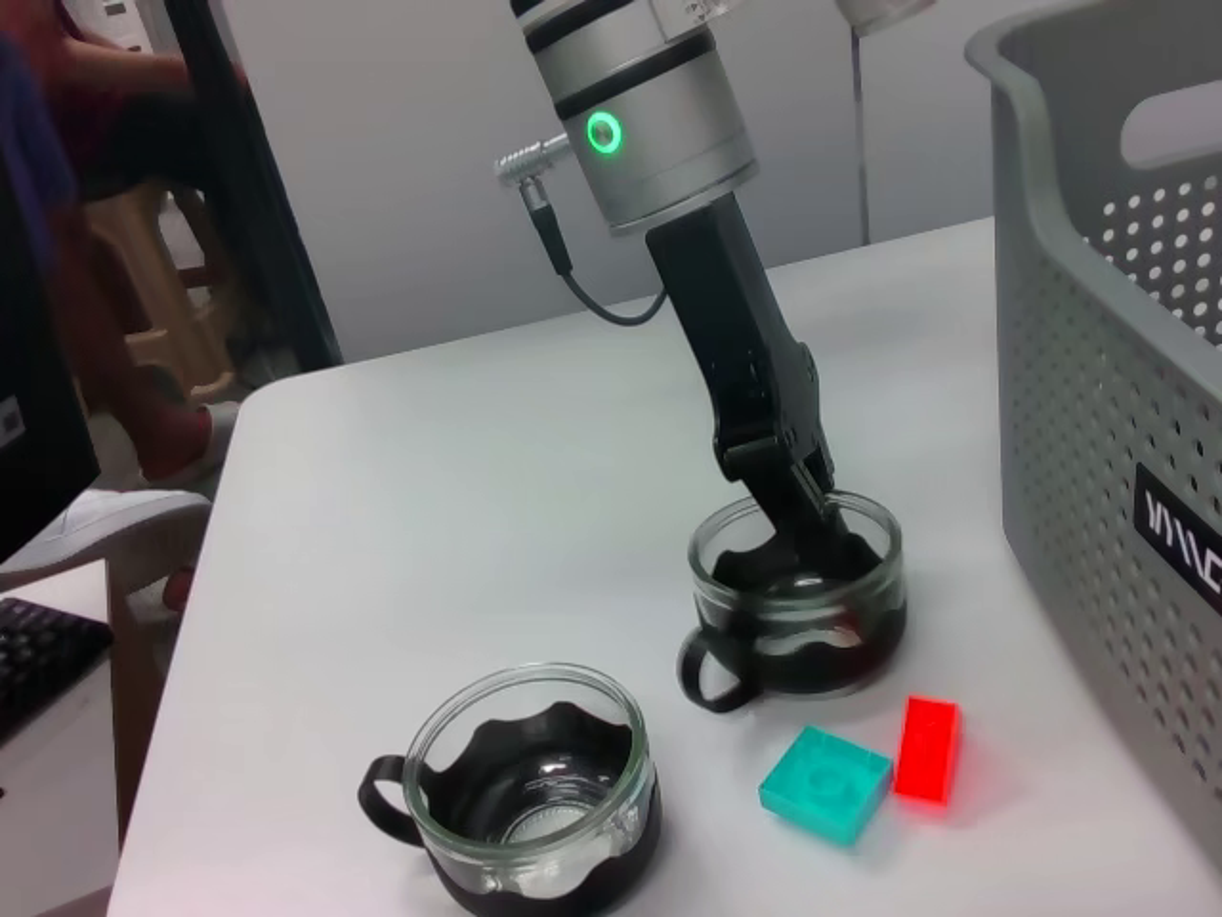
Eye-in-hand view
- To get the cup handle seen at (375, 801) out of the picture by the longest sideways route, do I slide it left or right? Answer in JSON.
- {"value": "right"}
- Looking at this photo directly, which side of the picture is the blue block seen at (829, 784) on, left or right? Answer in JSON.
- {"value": "right"}
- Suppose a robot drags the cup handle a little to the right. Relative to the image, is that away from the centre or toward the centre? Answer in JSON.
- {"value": "toward the centre"}
